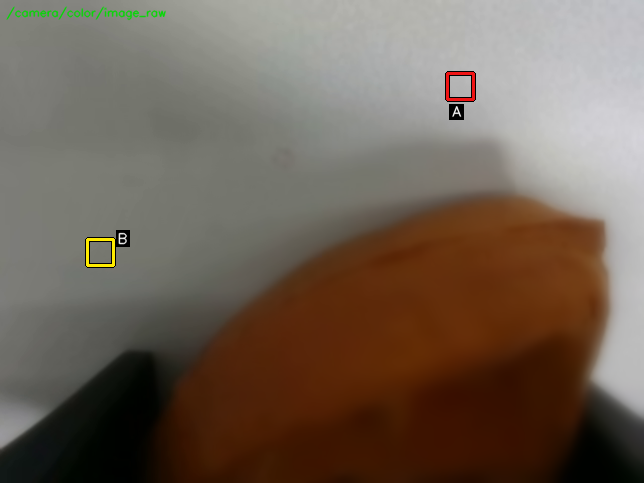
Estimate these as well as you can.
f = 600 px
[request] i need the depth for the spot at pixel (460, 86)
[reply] 95 millimeters, roughly.
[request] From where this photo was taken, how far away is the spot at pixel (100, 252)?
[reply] 107 millimeters, roughly.
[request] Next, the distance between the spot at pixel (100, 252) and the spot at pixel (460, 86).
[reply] My estimate is 67 millimeters.
